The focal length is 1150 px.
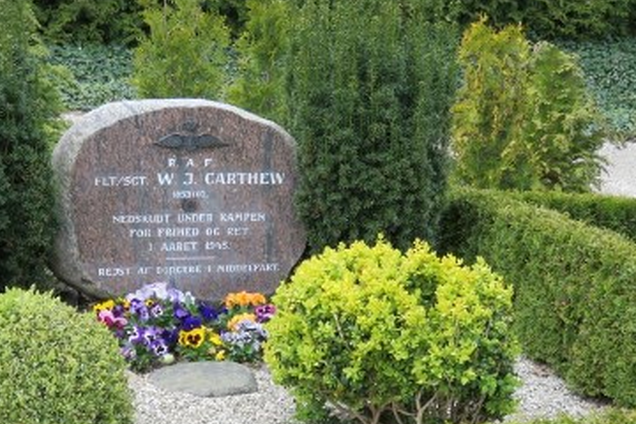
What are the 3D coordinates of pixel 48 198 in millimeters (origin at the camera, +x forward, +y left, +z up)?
(7306, 1724, 86)

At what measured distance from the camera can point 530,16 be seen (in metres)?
19.6

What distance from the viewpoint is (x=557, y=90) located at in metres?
10.4

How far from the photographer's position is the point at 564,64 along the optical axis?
1038 centimetres

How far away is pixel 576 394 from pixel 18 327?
341 centimetres

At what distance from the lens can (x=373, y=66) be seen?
7669mm

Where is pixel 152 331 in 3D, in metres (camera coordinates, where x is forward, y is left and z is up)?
(6.86, 0.99, -0.71)

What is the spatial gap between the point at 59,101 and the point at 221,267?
2.57m

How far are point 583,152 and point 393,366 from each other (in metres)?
5.66

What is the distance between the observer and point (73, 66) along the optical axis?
1659cm

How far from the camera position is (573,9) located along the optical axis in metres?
19.8

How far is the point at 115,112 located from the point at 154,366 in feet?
6.07

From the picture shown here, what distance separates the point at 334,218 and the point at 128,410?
2770 millimetres

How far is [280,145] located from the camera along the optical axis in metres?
7.93

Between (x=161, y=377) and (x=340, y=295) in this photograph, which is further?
(x=161, y=377)

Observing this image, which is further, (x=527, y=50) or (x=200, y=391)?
(x=527, y=50)

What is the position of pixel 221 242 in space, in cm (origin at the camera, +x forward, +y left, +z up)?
(791, 66, -21)

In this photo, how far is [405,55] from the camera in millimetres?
7810

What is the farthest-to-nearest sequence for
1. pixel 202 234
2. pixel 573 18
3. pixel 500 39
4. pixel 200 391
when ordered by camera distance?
1. pixel 573 18
2. pixel 500 39
3. pixel 202 234
4. pixel 200 391

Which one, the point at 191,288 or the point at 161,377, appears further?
the point at 191,288

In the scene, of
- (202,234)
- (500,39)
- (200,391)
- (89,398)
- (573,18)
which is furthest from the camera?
(573,18)

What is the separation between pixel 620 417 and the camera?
4.32m

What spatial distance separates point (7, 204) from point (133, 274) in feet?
3.39
